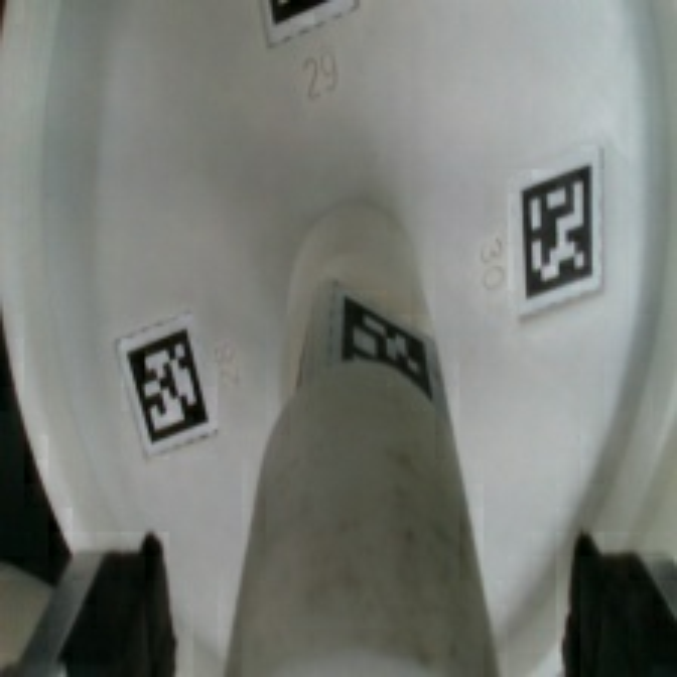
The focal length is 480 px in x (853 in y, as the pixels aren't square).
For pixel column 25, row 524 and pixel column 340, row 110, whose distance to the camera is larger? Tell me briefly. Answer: It would be pixel column 25, row 524.
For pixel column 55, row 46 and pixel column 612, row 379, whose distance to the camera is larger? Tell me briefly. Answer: It would be pixel column 612, row 379.
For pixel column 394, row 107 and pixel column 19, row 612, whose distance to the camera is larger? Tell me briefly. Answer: It would be pixel column 19, row 612.
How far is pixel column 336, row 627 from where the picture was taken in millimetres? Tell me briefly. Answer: Depth: 60 mm.
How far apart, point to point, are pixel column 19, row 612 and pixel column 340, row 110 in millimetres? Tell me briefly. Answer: 153 mm or so.
